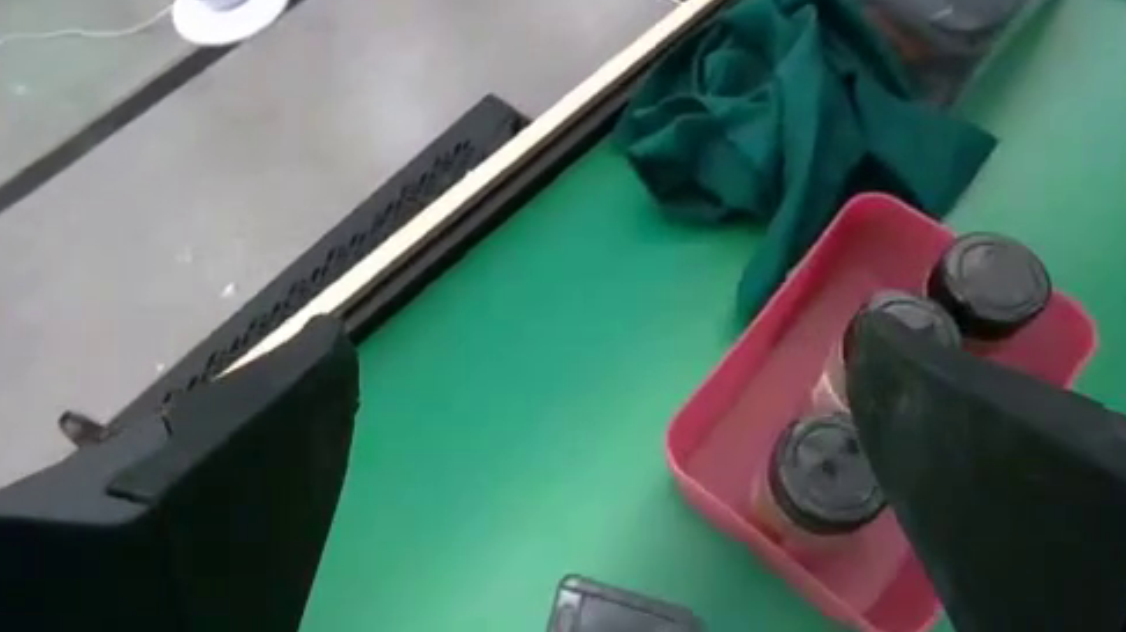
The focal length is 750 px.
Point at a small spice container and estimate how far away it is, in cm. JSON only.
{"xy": [816, 494], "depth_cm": 28.4}
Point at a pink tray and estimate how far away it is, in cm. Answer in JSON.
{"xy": [863, 579], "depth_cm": 35.9}
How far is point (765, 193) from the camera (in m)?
0.433
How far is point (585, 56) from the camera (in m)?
1.734
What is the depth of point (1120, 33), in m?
0.519
